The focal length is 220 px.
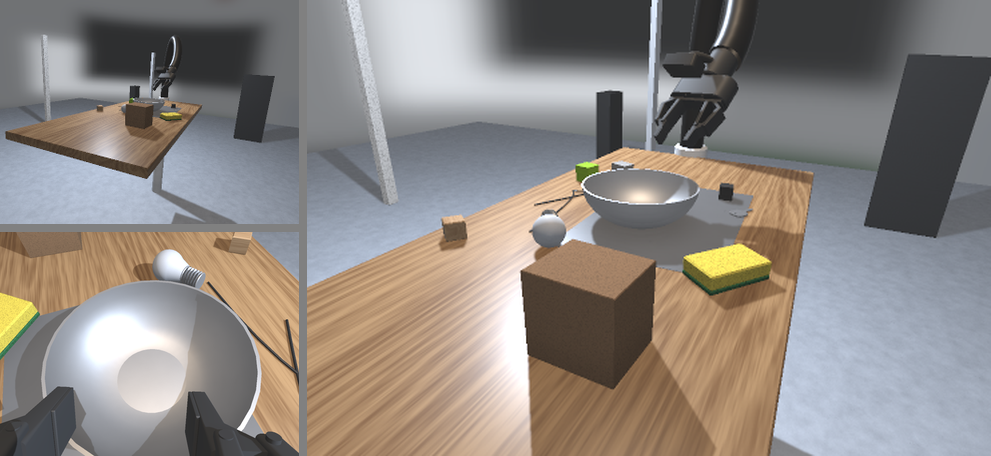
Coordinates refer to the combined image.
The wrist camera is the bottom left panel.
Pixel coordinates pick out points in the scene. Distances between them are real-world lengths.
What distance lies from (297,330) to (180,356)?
0.155m

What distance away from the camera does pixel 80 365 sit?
233mm

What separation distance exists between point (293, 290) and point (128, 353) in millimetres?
255

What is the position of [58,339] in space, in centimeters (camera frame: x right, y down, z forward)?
(-8.9, -0.5, 21.3)

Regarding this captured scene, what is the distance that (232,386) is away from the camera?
20.5 centimetres

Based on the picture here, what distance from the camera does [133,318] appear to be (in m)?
0.268

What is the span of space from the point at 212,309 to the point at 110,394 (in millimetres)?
143

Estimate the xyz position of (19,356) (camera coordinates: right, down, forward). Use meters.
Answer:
(-0.161, 0.015, 0.272)

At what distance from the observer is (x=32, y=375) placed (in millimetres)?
256

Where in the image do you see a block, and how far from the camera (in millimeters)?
(240, 242), 351 millimeters

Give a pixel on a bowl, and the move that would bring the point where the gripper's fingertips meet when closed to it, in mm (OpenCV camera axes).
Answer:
(150, 367), offset (11, -6, 143)

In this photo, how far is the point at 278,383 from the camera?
0.238m

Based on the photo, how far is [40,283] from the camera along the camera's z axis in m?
0.347

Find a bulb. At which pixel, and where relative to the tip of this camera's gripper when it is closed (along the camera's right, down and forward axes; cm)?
[176, 269], offset (4.6, -13.3, 19.0)

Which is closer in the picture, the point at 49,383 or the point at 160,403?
the point at 49,383

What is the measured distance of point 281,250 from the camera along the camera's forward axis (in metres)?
1.782

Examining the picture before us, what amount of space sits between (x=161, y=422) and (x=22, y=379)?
0.551ft

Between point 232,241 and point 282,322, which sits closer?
point 282,322

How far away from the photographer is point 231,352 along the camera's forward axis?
22.1 cm

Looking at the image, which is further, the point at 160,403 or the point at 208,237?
the point at 208,237
